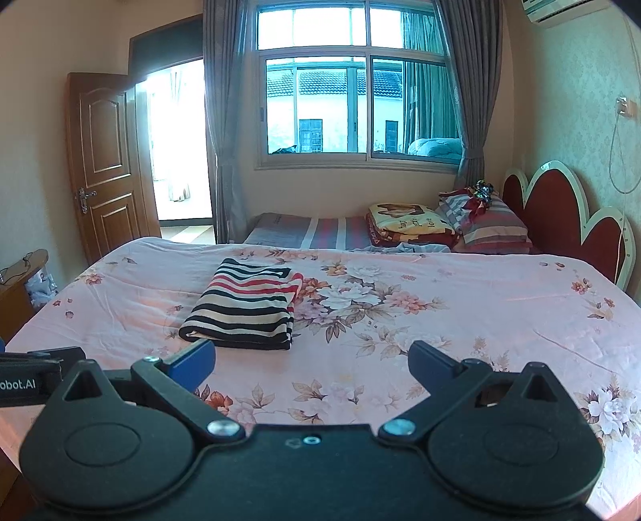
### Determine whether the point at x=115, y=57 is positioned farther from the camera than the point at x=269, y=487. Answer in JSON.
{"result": true}

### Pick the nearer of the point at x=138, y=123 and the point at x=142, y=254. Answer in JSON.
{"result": "point at x=142, y=254"}

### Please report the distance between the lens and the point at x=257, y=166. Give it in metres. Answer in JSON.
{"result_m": 2.21}

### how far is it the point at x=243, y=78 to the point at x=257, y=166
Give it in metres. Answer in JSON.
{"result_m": 0.73}

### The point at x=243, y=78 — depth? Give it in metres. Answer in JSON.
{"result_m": 1.89}

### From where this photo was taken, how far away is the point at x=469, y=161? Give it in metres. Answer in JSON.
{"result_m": 1.94}

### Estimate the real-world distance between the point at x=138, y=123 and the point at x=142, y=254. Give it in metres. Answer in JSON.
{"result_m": 2.03}

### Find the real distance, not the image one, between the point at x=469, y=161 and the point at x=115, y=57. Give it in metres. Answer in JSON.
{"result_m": 3.12}

